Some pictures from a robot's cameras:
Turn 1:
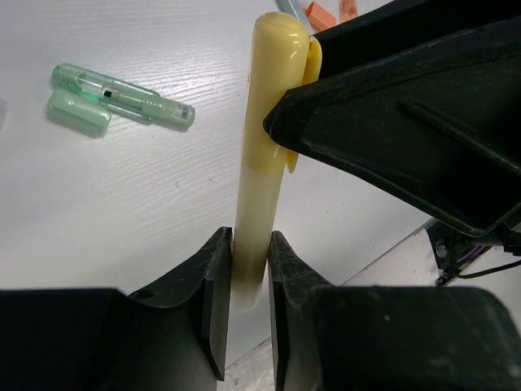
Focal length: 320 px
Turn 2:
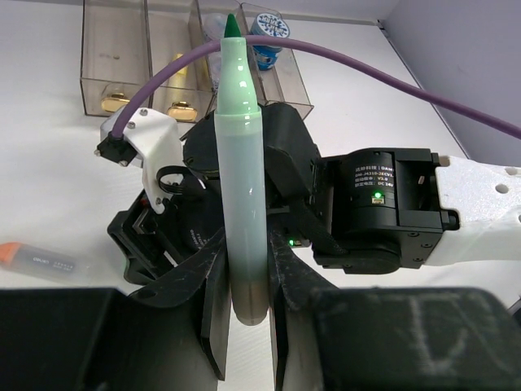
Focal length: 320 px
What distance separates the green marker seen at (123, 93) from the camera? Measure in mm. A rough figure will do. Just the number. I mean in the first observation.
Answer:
279
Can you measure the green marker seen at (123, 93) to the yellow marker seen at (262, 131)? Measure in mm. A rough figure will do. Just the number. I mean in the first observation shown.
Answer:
235
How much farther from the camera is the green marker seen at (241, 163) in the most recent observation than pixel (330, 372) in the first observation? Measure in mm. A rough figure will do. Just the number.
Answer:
63
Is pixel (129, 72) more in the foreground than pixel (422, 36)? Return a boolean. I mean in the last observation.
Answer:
true
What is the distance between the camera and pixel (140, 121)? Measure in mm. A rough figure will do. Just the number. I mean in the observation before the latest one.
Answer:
291
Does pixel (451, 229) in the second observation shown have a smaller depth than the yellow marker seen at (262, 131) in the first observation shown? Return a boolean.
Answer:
false
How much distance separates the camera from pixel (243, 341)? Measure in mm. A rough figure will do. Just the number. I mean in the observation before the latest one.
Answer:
317
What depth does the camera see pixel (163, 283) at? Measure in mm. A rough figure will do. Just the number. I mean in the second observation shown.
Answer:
79
